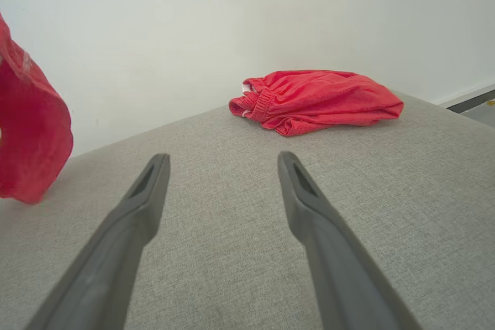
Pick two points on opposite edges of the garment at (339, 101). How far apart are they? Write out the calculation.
Real size ≈ 22.3 cm
Edges: (228, 104), (400, 100)
Size in the image = √((400 − 228)² + (104 − 100)²) = 172 px
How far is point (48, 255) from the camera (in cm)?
24.0
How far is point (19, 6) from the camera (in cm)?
47.0
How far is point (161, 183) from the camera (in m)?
0.097
